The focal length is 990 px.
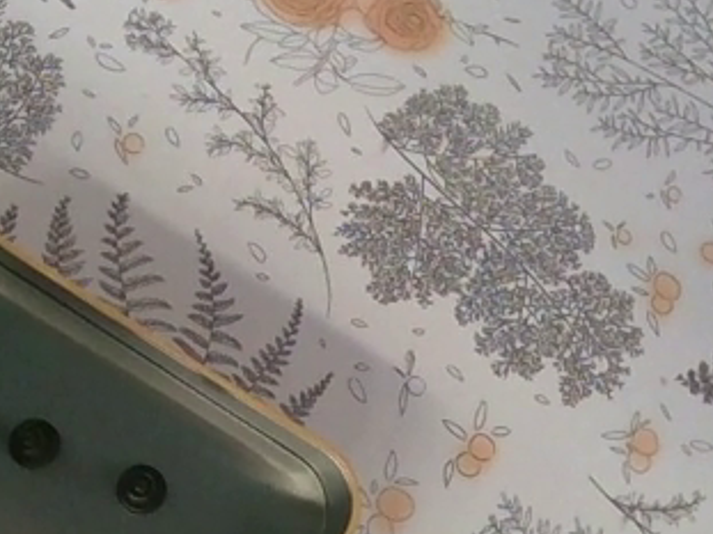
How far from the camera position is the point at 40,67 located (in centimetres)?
34.8

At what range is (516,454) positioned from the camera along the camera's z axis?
0.344 metres

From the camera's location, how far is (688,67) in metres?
0.404

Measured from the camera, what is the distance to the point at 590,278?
0.369 m

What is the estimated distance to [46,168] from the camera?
13.31 inches

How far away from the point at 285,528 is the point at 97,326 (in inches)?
3.58

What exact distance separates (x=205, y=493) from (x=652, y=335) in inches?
6.83

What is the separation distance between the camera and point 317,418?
13.11 inches

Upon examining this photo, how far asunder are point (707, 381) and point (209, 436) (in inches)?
7.24

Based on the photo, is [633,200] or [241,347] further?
[633,200]

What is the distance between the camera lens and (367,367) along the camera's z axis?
34.2cm

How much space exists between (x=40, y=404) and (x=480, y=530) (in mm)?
153

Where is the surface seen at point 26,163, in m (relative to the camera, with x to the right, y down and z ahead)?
(-0.115, -0.035, 0.337)

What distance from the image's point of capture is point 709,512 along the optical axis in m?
0.353

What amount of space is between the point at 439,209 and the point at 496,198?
0.075 ft

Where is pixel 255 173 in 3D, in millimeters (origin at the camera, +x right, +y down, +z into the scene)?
(-37, -33, 354)

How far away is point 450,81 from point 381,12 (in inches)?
1.46

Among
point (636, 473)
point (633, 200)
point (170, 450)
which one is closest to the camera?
point (170, 450)

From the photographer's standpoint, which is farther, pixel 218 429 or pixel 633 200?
pixel 633 200

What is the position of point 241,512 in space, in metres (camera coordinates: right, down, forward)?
(-0.038, 0.080, 0.314)

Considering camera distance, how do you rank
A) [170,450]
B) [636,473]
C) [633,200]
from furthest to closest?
[633,200] > [636,473] > [170,450]

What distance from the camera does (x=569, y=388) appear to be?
1.166 ft
